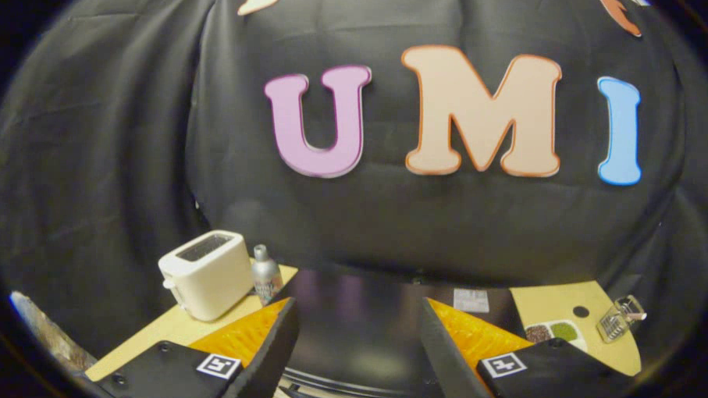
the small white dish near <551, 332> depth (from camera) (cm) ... 34.3
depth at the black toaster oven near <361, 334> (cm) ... 25.5
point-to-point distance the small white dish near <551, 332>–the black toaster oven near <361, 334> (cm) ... 44.0
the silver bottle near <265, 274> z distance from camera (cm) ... 46.0
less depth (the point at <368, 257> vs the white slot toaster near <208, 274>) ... white slot toaster near <208, 274>
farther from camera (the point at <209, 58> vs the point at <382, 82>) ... point at <209, 58>
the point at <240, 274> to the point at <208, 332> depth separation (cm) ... 12.4
